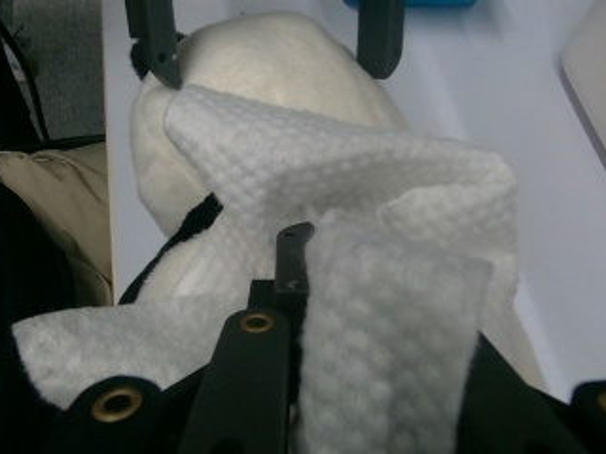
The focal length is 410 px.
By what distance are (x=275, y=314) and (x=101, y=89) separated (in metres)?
1.230

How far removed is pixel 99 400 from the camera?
58 millimetres

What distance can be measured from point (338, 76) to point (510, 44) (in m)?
0.230

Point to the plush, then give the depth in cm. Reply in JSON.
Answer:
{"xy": [281, 65], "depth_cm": 15.4}

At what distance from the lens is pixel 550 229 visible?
10.33 inches

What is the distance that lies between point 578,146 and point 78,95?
117.7cm

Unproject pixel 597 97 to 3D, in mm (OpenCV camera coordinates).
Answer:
(194, -86, 279)

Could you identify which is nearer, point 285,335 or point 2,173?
point 285,335

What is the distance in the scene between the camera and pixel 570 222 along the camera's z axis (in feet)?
0.870

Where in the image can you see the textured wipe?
(356, 246)

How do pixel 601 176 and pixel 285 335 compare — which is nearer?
pixel 285 335

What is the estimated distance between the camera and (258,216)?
10.5cm

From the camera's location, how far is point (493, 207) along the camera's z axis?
0.333ft

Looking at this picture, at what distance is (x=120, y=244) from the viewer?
0.241m

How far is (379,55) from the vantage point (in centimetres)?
18.2

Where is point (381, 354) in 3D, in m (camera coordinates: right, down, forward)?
(0.012, 0.019, 0.062)

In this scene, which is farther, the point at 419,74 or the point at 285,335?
the point at 419,74

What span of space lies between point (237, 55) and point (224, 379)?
13.0 centimetres

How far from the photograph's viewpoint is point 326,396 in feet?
0.210
